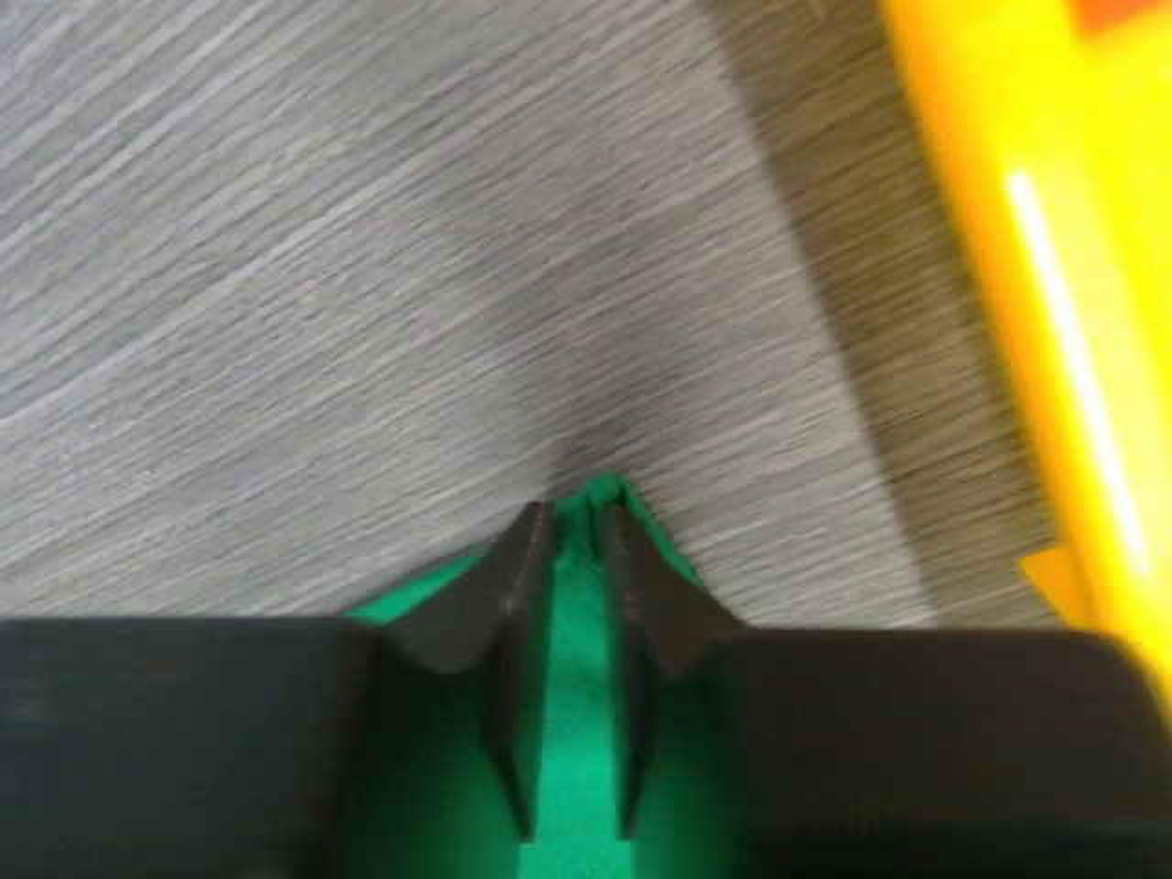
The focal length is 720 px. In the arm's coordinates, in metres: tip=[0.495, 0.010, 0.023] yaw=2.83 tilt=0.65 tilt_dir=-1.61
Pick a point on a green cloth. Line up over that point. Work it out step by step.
Green cloth: pixel (575, 843)
Where the gripper would land: (579, 518)
Error right in the image ~ -0.001 m
Error up in the image ~ -0.091 m
Image right, in the arm's axes = (cos(yaw), sin(yaw)) = (cos(2.83), sin(2.83)) = (-0.952, 0.307)
Image up, in the arm's axes = (-sin(yaw), cos(yaw)) = (-0.307, -0.952)
Move = error right * image right + error up * image up = -0.001 * (-0.952, 0.307) + (-0.091) * (-0.307, -0.952) = (0.029, 0.086) m
Goal = tip + move = (0.495, 0.010) + (0.029, 0.086) = (0.524, 0.096) m
Distance to move = sqrt(0.029**2 + 0.086**2) = 0.091 m
Lined up already (within 0.02 m)? 0.091 >= 0.02, so no
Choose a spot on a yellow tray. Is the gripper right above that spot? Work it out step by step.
Yellow tray: pixel (1039, 96)
Where the gripper would land: (579, 518)
Error right in the image ~ 0.056 m
Error up in the image ~ 0.068 m
Image right, in the arm's axes = (cos(yaw), sin(yaw)) = (cos(2.83), sin(2.83)) = (-0.952, 0.307)
Image up, in the arm's axes = (-sin(yaw), cos(yaw)) = (-0.307, -0.952)
Move = error right * image right + error up * image up = 0.056 * (-0.952, 0.307) + 0.068 * (-0.307, -0.952) = (-0.074, -0.048) m
Goal = tip + move = (0.495, 0.010) + (-0.074, -0.048) = (0.421, -0.038) m
Distance to move = sqrt((-0.074)**2 + (-0.048)**2) = 0.088 m
Lined up (within 0.02 m)? 0.088 >= 0.02, so no
